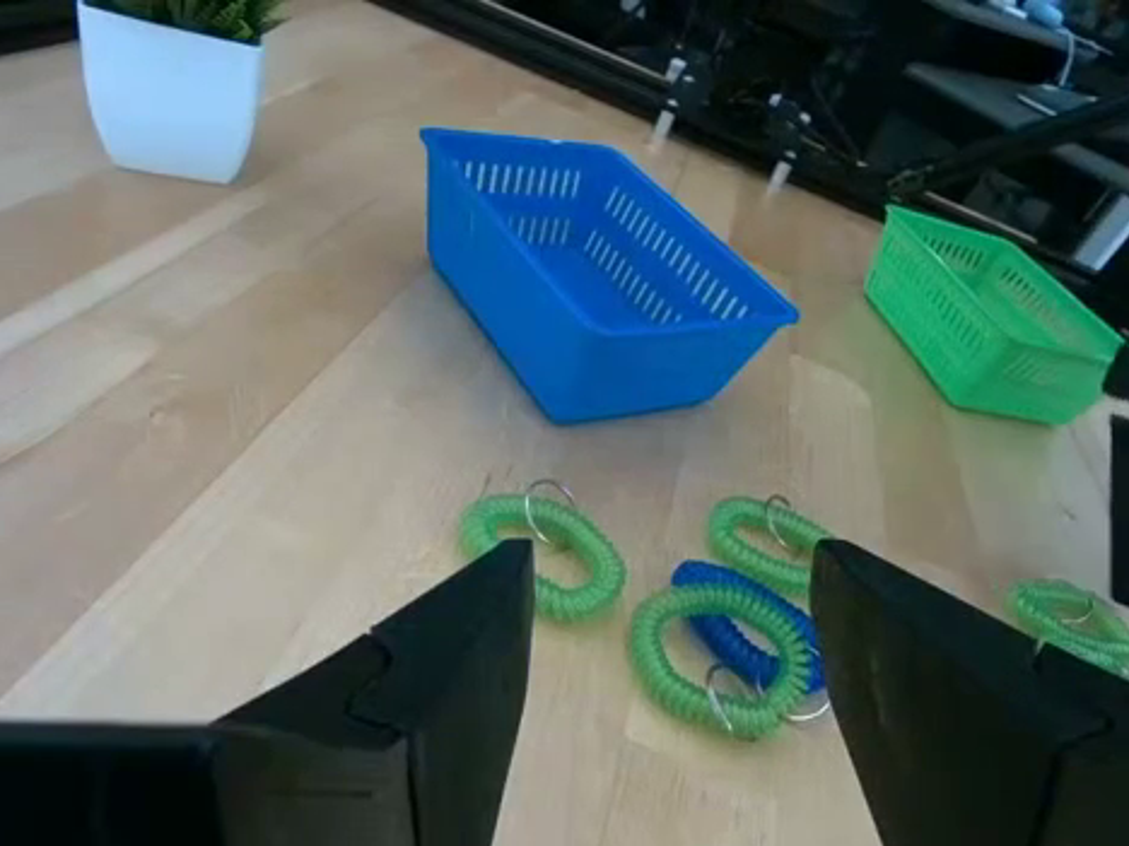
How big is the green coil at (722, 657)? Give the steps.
Physical size ≈ 5.9 cm
Edges: (631, 629), (803, 683)
Size in the image = √((803 − 631)² + (683 − 629)²) = 180 px
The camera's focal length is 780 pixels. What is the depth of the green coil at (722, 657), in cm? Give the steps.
Distance from the camera = focal length × physical size ÷ size in the image = 780 × 5.9 ÷ 180 = 25.6 cm
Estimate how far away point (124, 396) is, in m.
0.262
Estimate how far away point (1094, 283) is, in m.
0.713
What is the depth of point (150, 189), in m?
0.360
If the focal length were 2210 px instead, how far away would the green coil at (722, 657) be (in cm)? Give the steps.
Distance from the camera = focal length × physical size ÷ size in the image = 2210 × 5.9 ÷ 180 = 72.4 cm
